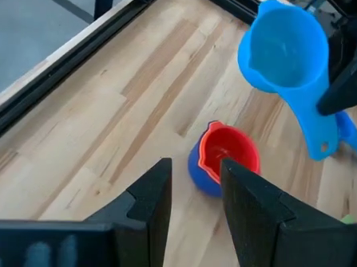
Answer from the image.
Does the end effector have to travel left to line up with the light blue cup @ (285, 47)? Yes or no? No
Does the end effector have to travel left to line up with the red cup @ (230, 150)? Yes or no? No
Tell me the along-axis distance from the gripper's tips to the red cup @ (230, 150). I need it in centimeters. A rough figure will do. 23 centimeters
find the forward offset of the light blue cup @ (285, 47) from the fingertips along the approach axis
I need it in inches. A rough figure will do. 5 inches
